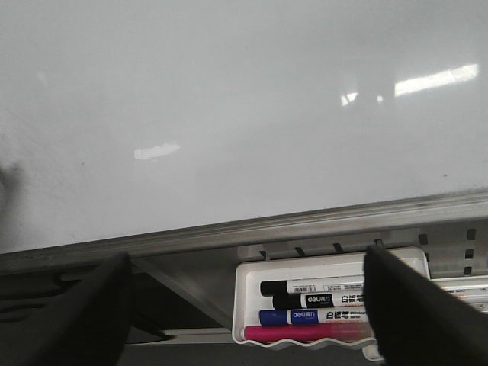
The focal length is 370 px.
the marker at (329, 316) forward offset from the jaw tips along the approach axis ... 20.4 cm
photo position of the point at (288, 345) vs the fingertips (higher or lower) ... lower
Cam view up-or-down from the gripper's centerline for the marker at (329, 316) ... down
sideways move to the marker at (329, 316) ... 8.6 cm right
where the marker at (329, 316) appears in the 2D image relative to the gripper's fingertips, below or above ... below
